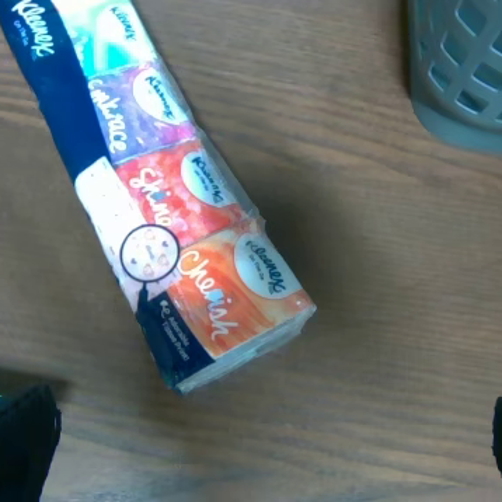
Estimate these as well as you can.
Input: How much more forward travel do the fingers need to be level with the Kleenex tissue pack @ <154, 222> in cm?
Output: 12.3 cm
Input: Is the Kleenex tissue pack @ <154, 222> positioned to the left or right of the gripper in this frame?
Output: Left
